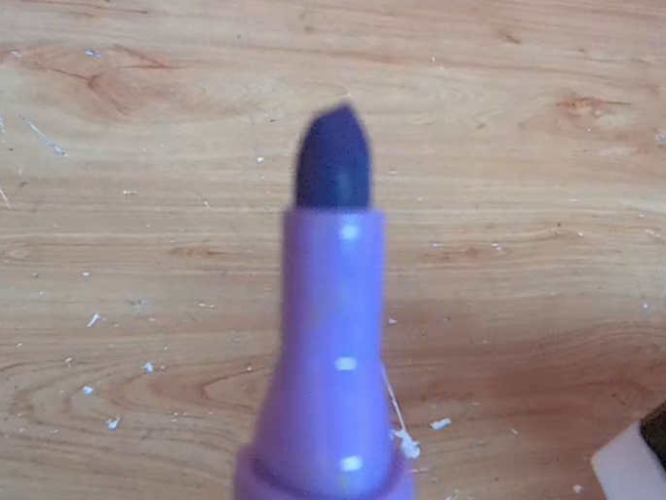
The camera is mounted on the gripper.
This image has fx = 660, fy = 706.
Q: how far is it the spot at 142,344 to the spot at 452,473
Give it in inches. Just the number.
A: 5.9
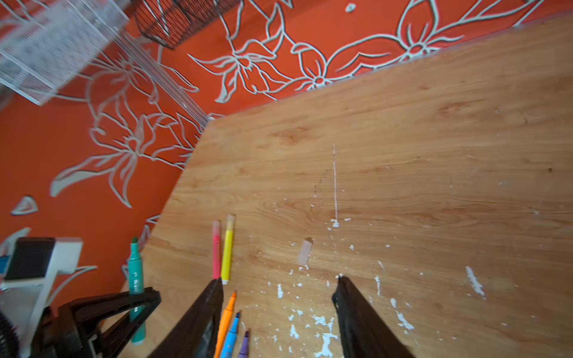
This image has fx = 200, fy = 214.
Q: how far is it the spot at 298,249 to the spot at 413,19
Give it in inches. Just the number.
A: 19.5
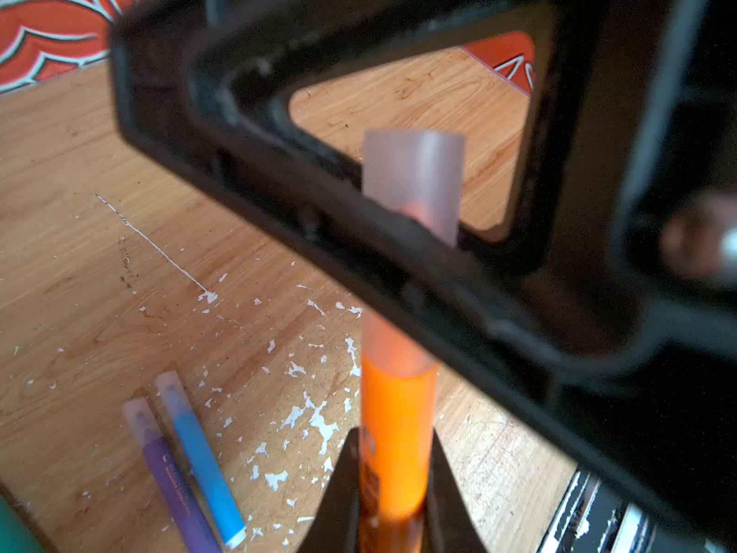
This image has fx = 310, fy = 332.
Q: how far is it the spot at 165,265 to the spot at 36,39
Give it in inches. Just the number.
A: 13.7
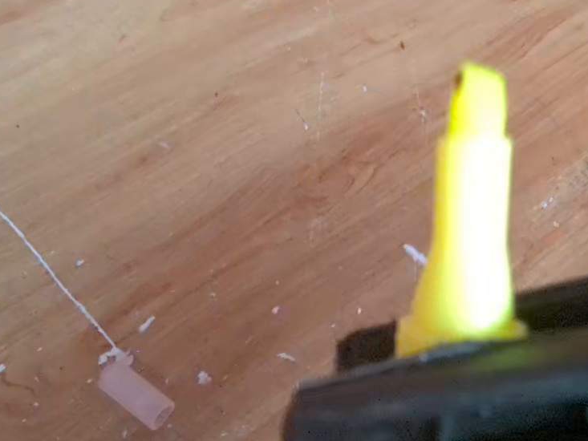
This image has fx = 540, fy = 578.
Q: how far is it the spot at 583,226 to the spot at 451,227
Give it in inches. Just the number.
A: 12.5
